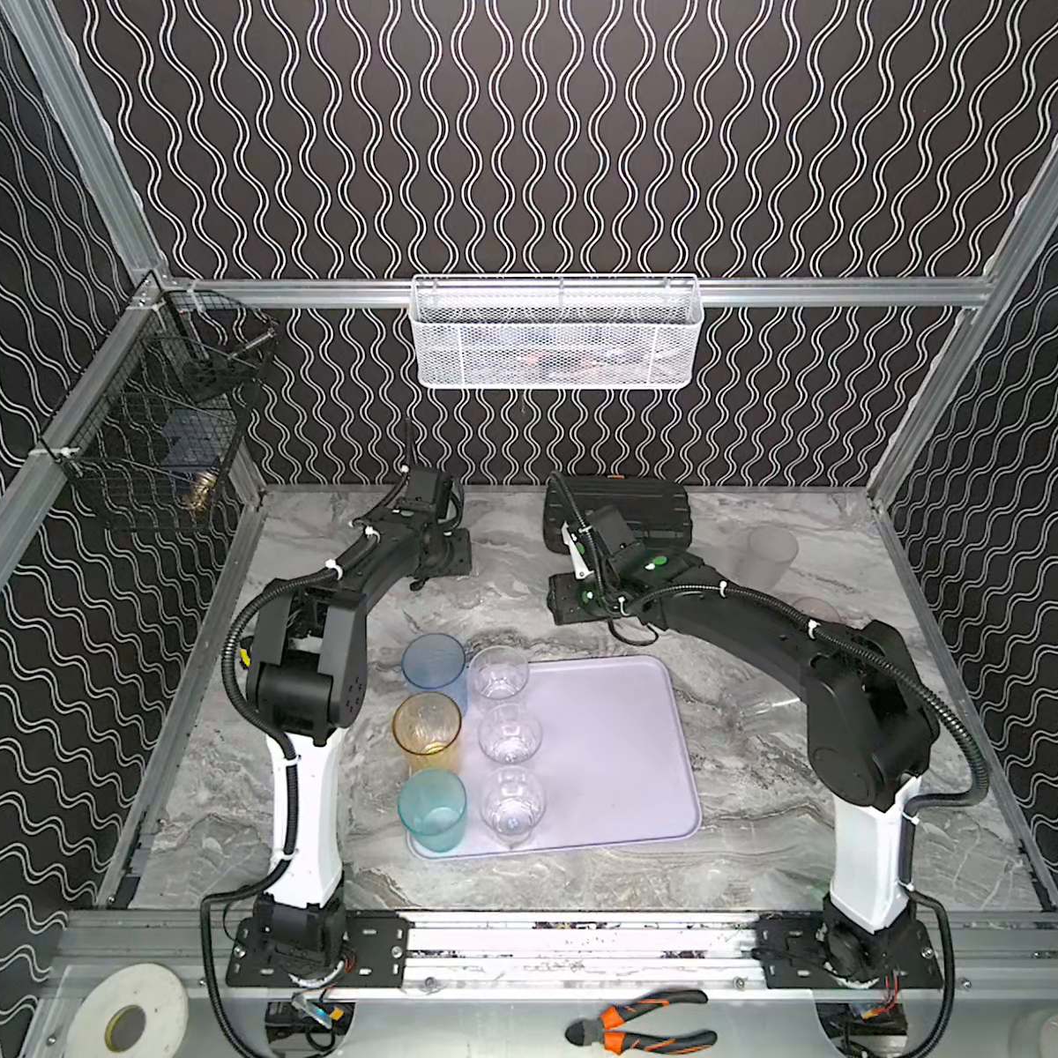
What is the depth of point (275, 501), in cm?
121.8
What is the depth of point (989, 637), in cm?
96.5
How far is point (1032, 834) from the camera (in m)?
0.89
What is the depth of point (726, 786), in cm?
88.6
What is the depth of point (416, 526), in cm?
76.3
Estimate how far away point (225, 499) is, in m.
1.20
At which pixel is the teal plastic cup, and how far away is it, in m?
(433, 807), 0.853 m
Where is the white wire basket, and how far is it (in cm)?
(480, 331), 129.8 cm
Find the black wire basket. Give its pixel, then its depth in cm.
(152, 431), 95.2 cm
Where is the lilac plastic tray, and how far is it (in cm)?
(615, 766), 89.6 cm
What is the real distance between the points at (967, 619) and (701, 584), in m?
0.63
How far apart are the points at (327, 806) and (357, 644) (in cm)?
17.5
